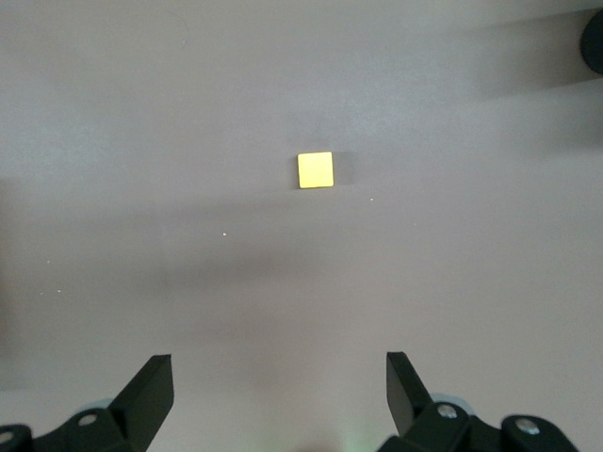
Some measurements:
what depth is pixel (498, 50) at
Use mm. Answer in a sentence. The distance from the camera to pixel (498, 50) is 534 mm.
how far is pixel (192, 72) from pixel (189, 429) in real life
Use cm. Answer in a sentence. From pixel (189, 429) to pixel (192, 72) it is 64.0 cm.
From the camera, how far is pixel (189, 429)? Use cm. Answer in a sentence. Relative to the camera, pixel (189, 429) sits at a depth of 68.9 cm.
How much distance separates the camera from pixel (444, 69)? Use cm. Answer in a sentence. From the lens, pixel (444, 69) is about 54.2 cm away.
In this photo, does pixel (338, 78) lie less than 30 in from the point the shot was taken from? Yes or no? yes
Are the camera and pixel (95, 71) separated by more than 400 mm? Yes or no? yes
